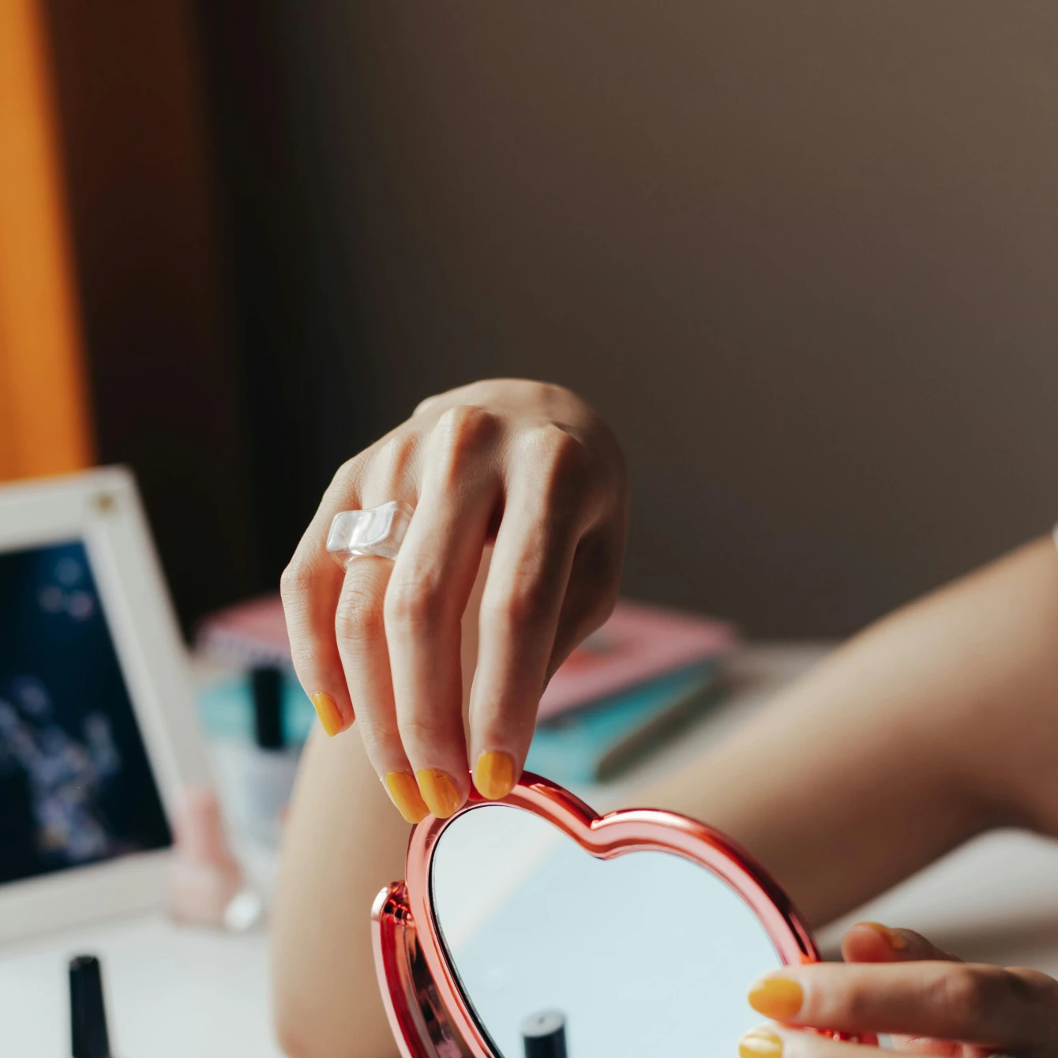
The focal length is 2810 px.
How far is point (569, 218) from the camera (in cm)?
157.2
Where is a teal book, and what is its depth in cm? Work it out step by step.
Position in the image: (622, 725)
Opposite edges: (531, 770), (720, 677)
Apparent size = √((720 − 531)² + (770 − 677)²) = 211 px
Real size ≈ 9.4 cm
Depth = focal length × real size / apparent size = 2810 × 9.4 / 211 = 125.2 cm
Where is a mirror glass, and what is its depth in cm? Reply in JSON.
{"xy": [605, 984], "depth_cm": 76.6}
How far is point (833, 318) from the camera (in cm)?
155.3
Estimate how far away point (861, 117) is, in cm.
147.8
